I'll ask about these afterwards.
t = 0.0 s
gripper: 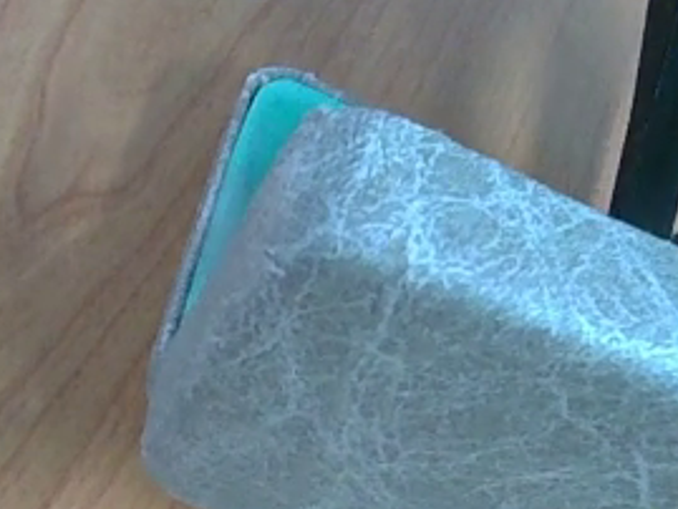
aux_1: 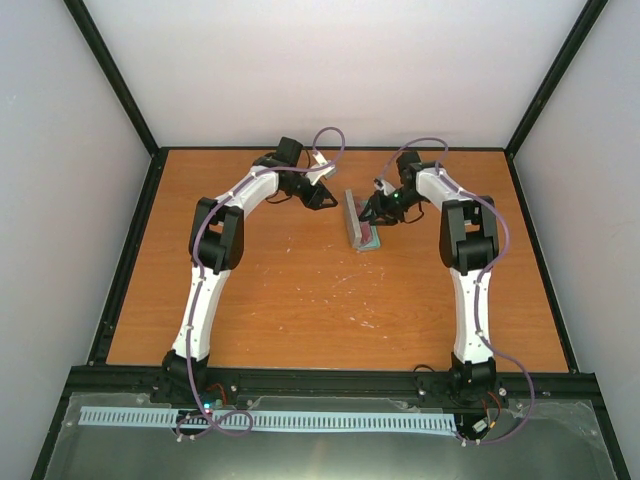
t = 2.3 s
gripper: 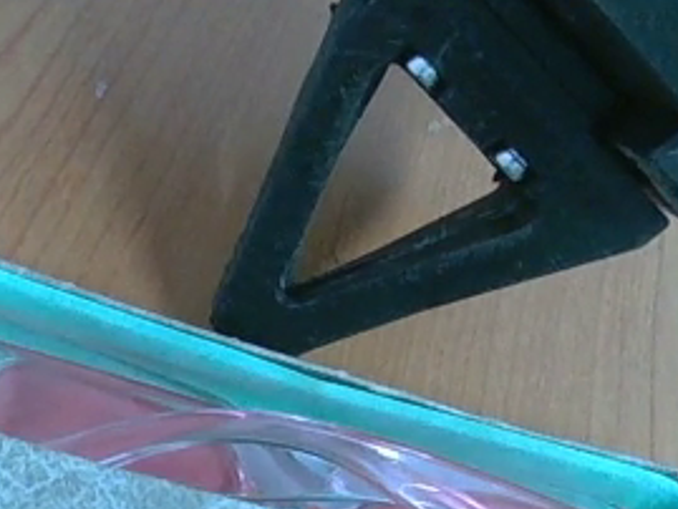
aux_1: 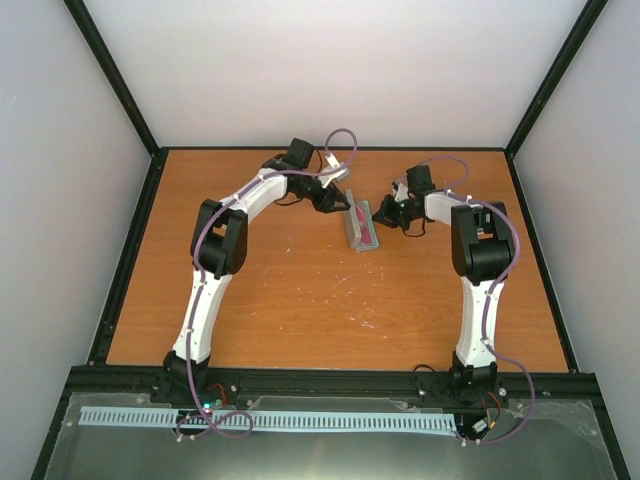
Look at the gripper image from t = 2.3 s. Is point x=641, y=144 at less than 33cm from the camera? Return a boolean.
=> true
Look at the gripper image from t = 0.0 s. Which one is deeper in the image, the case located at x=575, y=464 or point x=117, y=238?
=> It would be point x=117, y=238.
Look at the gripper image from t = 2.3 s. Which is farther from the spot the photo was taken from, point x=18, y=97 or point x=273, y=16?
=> point x=273, y=16
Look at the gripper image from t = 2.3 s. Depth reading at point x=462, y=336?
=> Maybe 23cm.
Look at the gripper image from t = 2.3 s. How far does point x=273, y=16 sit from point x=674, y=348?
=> That's roughly 13cm.
